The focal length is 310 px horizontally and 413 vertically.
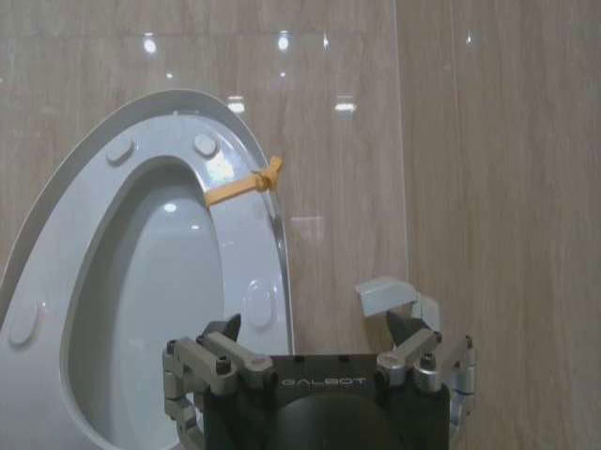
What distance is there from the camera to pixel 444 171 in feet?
1.975

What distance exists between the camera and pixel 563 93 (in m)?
0.339

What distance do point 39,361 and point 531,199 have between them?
62.3cm

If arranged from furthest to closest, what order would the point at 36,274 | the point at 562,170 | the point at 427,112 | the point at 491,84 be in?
the point at 427,112 > the point at 491,84 > the point at 36,274 > the point at 562,170

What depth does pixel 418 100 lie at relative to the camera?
2.364ft

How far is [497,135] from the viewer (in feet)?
1.476

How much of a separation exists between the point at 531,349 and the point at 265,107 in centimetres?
63.0

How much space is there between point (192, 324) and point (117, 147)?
23.3cm

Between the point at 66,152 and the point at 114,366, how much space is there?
0.524 meters

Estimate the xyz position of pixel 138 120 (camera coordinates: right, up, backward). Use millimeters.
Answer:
(-279, 137, -510)

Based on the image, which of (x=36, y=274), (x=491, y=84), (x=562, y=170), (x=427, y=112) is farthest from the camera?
(x=427, y=112)

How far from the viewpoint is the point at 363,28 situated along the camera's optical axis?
31.11 inches

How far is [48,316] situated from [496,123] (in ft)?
2.114

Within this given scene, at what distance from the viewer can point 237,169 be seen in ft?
1.455

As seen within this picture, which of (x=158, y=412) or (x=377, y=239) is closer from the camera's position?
(x=158, y=412)

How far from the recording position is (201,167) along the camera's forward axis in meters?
0.446

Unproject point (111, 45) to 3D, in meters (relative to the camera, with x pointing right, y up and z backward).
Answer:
(-0.489, 0.348, -0.765)

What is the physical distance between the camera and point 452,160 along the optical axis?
574mm

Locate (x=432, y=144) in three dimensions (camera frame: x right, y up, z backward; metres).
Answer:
(0.276, 0.135, -0.652)

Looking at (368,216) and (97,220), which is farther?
(368,216)

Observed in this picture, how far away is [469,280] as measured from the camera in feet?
1.704

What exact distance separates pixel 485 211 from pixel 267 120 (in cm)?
49.3

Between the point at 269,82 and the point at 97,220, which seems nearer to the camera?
the point at 97,220
